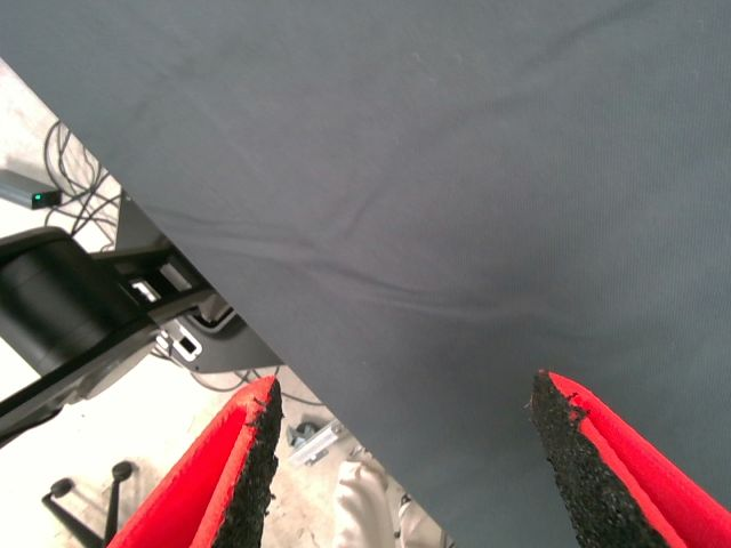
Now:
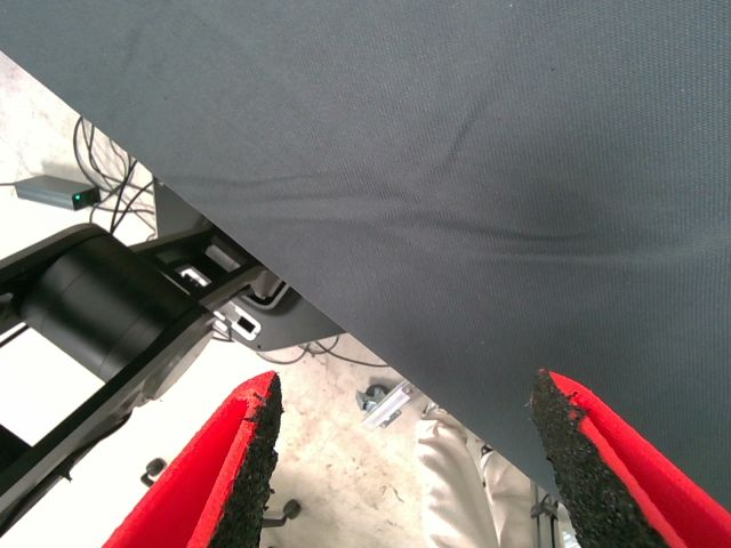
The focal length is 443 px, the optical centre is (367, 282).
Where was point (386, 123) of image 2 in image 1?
[311, 197]
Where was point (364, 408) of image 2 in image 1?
[293, 444]
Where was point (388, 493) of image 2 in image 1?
[305, 537]
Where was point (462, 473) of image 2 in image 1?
[375, 517]
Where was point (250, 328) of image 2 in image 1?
[191, 349]
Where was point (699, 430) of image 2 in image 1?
[509, 445]
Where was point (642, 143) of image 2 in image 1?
[472, 238]
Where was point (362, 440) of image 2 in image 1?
[286, 477]
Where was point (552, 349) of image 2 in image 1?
[412, 374]
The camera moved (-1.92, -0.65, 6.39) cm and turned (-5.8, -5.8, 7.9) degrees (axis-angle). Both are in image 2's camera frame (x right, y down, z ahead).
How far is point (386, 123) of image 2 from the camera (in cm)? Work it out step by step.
In image 1: (311, 197)
Lens distortion: small
Without the rotation = (311, 197) rotated by (5.8, 5.8, -7.9) degrees = (341, 156)
Shift in x = 341 − 386 = -45 px
Pixels from centre = 341 − 367 = -26 px
Depth = (focal length × move right − pixels from centre × move ahead) ÷ shift = (443 × (-1.92) − (-26) × 6.39) ÷ (-45) = (-850.56 − (-166.14)) ÷ (-45) = -684.42 ÷ (-45) = 15.2 cm
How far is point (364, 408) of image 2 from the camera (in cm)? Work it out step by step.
In image 1: (293, 444)
Lens distortion: small
Without the rotation = (293, 444) rotated by (5.8, 5.8, -7.9) degrees = (359, 399)
Shift in y = 399 − 408 = -9 px, too small to triangulate
Depth by eye ≈ 136.1 cm
